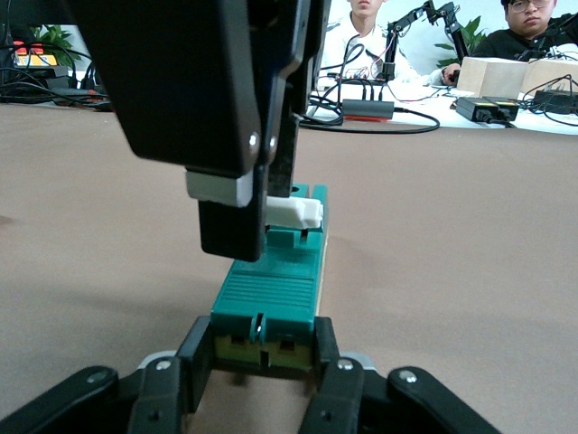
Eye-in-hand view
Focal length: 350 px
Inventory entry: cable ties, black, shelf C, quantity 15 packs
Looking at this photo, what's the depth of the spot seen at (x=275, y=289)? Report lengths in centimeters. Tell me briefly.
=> About 15.6 centimetres from the camera.
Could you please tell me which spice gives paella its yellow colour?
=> Saffron
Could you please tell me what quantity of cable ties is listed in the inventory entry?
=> The entry lists 15 packs of cable ties.
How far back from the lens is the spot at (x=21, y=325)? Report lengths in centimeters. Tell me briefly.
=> 17.4 centimetres.
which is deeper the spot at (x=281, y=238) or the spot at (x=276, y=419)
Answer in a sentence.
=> The spot at (x=281, y=238) sits farther back.
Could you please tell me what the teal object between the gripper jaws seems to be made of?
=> Plastic
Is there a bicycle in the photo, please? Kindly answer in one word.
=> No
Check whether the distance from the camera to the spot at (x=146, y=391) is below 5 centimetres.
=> No
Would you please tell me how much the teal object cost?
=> I can't tell its price from a photo.
